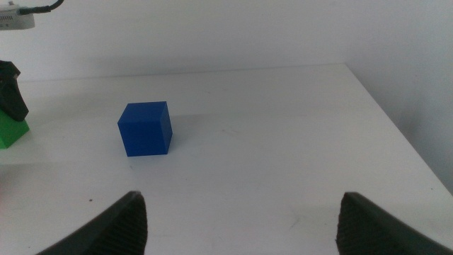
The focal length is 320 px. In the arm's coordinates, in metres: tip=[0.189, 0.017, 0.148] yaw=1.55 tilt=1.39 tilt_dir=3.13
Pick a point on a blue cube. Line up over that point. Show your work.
Blue cube: pixel (146, 127)
Spot straight below the gripper: below the picture
Offset right in the picture ≈ -0.108 m
Offset up in the picture ≈ 0.244 m
Picture right, in the arm's axes = (cos(yaw), sin(yaw)) = (cos(1.55), sin(1.55)) = (0.021, 1.000)
Picture up, in the arm's axes = (-sin(yaw), cos(yaw)) = (-1.000, 0.021)
Move = offset right × picture right + offset up × picture up = -0.108 × (0.021, 1.000) + 0.244 × (-1.000, 0.021) = (-0.246, -0.103) m
Goal = tip + move = (0.189, 0.017) + (-0.246, -0.103) = (-0.057, -0.086) m
Length of the move = √((-0.246)² + (-0.103)²) = 0.267 m
Lined up already (within 0.02 m)? 0.267 ≥ 0.02, so no
